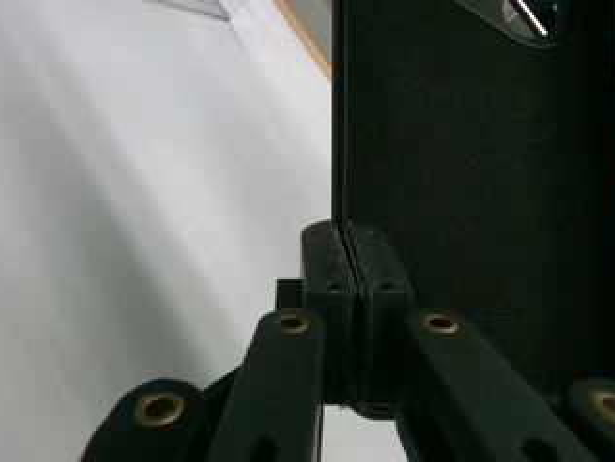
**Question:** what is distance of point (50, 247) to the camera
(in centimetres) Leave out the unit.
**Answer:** 15.8

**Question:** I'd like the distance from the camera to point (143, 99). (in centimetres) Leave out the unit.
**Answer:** 23.8

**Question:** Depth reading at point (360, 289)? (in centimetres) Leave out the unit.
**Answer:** 7.9

